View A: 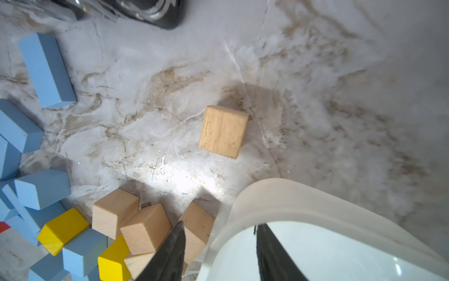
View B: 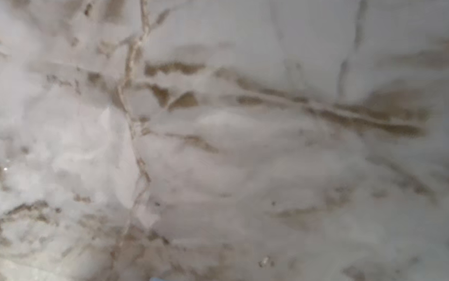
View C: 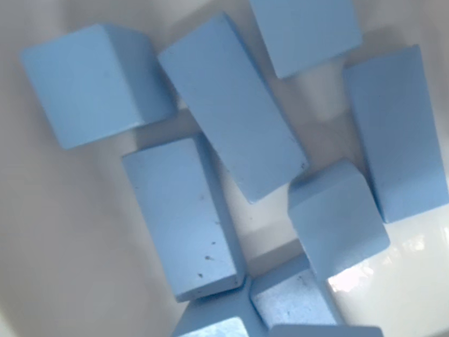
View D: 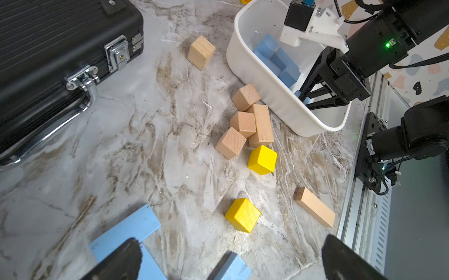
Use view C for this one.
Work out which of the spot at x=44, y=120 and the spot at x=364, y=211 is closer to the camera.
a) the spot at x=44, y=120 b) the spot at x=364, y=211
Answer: b) the spot at x=364, y=211
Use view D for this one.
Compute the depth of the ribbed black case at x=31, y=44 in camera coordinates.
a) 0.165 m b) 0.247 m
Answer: a) 0.165 m
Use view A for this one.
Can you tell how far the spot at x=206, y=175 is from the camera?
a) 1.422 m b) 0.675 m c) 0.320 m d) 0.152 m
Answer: d) 0.152 m
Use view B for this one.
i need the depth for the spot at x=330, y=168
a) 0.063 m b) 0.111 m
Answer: b) 0.111 m
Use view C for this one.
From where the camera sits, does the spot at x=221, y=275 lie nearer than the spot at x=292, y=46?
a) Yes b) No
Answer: b) No
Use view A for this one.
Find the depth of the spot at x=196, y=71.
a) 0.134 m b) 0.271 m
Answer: a) 0.134 m
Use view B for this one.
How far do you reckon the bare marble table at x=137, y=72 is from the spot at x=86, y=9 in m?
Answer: 0.022 m.
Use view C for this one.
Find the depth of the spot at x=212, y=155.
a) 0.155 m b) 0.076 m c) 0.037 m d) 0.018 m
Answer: a) 0.155 m
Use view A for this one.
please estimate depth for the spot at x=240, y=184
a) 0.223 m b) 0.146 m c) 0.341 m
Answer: b) 0.146 m
